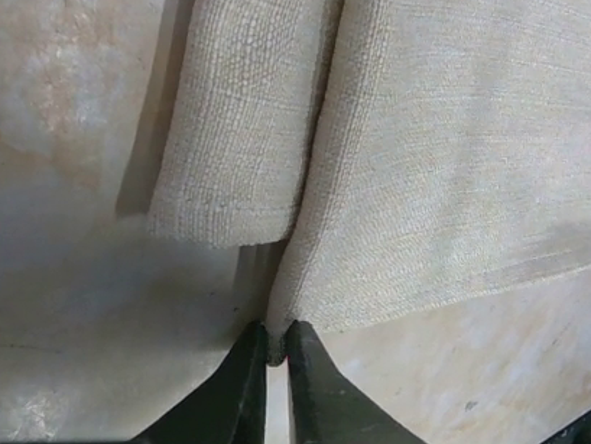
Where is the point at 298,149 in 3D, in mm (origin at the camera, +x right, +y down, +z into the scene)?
(0, -15, 129)

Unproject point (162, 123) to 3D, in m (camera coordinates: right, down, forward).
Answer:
(-0.023, -0.017, 0.107)

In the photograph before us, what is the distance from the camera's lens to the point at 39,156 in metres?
0.095

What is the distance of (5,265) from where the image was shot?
0.099m

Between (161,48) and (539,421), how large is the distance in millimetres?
350

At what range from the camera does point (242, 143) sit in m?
0.116

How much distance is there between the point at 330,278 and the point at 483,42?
67mm

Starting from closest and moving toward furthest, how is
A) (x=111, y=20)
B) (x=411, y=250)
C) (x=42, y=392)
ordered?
(x=111, y=20) → (x=42, y=392) → (x=411, y=250)

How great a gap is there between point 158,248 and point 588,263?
0.202 meters

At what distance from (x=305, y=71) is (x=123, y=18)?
1.53 inches

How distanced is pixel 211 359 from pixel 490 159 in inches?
3.76

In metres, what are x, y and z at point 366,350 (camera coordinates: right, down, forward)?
(0.022, 0.040, 0.191)

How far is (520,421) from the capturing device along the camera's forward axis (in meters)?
0.342

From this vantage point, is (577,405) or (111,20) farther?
(577,405)

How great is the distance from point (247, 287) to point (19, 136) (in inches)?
2.50

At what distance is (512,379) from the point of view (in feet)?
0.979

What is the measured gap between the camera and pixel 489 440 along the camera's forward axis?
1.052 feet

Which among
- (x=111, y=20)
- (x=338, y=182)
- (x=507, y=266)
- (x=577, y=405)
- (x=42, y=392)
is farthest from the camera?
(x=577, y=405)

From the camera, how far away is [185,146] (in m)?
0.108

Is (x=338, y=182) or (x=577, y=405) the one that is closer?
(x=338, y=182)

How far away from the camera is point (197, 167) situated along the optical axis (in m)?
0.111

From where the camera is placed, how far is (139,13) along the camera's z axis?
9.6 centimetres
